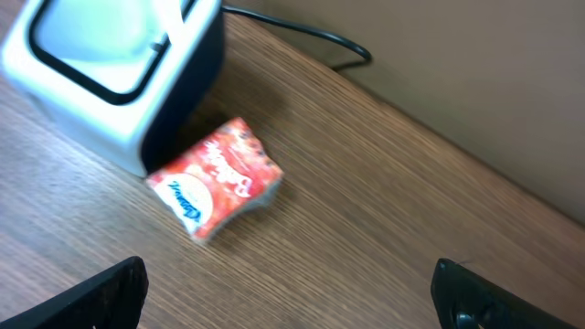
Q1. How wide does the red packet measure?
A1. 2.5 inches.

Q2. The red packet is how far from the camera?
A2. 7.0 inches.

